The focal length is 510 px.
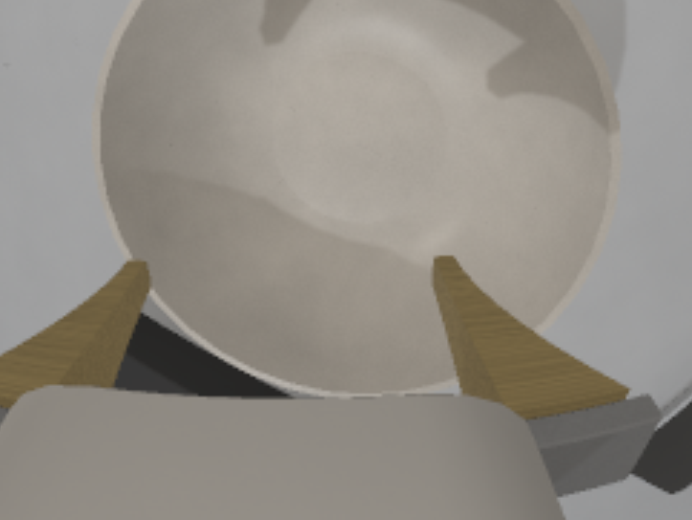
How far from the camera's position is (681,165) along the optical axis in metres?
0.158

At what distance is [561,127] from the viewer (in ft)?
0.435

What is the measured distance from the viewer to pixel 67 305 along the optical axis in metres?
0.234

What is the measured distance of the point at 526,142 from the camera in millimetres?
147

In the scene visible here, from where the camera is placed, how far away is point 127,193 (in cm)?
15.0

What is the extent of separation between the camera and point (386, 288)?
18.1 centimetres

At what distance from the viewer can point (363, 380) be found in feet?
0.546

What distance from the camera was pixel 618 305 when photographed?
18.9 cm
